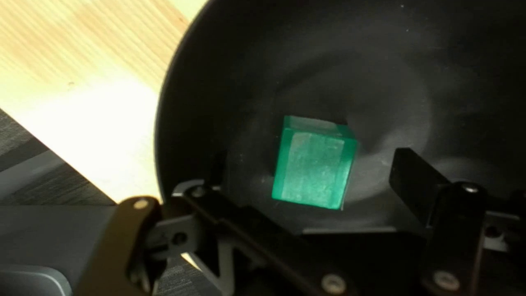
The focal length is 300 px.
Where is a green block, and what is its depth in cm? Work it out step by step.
Position in the image: (316, 168)
Edge pixels: (308, 205), (322, 120)
Size in pixels = sqrt((322 - 308)^2 + (205 - 120)^2) = 86 px
Real size ≈ 4.8 cm
Depth = focal length * real size / size in pixels = 300 * 4.8 / 86 = 16.7 cm
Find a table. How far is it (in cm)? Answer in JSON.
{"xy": [91, 45], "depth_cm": 18.6}
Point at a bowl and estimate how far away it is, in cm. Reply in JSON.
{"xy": [230, 61], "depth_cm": 15.0}
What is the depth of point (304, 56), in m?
0.167
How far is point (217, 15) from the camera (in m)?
0.126
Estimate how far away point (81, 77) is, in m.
0.193
